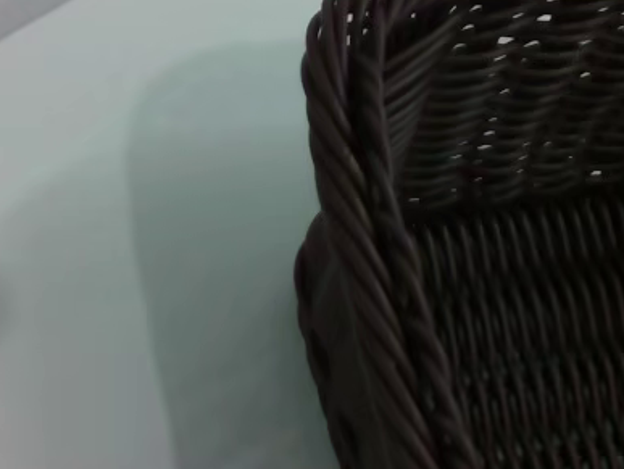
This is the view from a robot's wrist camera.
the basket at pixel (573,319) → pixel (279,142) length: 108 mm
pixel (81,62) observed depth: 309 mm
depth reading for the basket at pixel (573,319): 316 mm
pixel (484,142) depth (from camera): 304 mm
sensor-to-pixel (457,176) distance: 314 mm
pixel (339,427) depth estimate: 274 mm
